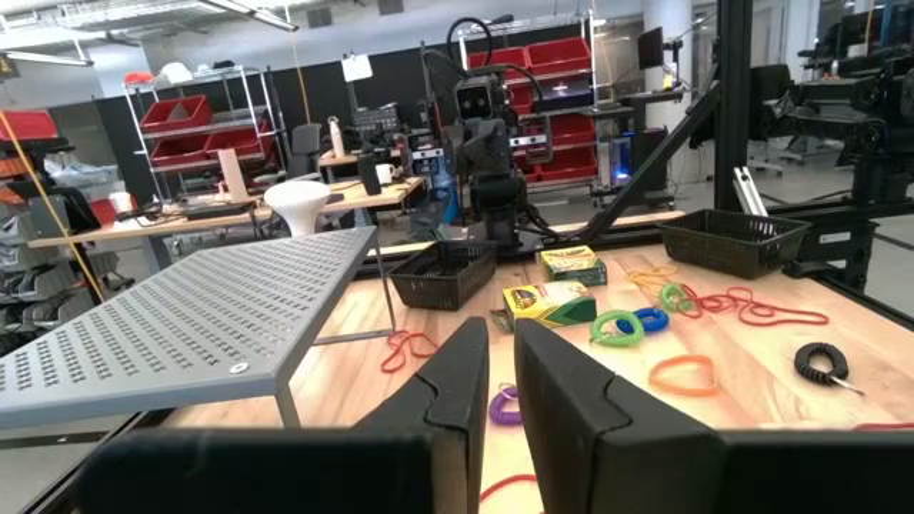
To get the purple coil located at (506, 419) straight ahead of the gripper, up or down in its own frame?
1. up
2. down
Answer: 2. down
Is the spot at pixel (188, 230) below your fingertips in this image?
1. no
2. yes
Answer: 1. no
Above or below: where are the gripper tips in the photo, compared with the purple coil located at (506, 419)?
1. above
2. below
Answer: 1. above
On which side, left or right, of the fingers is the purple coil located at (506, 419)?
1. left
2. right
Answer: 2. right
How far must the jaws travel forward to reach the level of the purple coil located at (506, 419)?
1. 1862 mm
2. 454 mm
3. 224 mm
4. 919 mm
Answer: 3. 224 mm
